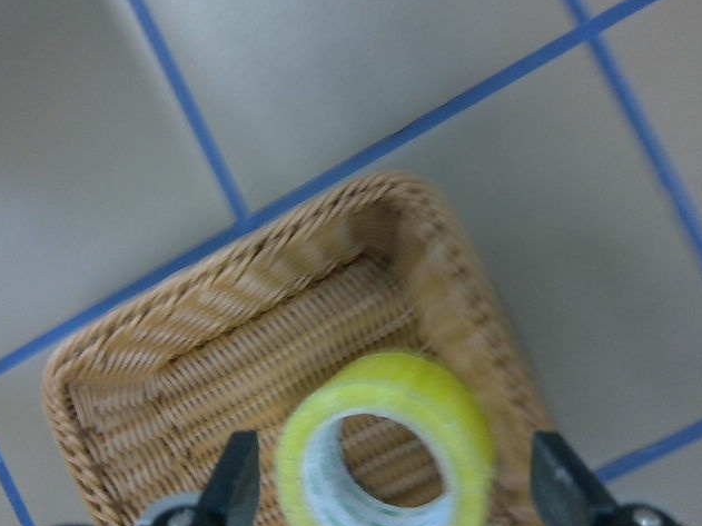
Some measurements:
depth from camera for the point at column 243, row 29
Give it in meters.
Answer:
0.342 m
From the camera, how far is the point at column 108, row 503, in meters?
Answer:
0.292 m
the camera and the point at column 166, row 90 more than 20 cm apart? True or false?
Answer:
true
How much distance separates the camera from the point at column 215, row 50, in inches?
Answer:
13.6 in
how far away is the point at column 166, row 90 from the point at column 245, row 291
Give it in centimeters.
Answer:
15.6 cm
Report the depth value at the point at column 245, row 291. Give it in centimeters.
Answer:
29.9 cm
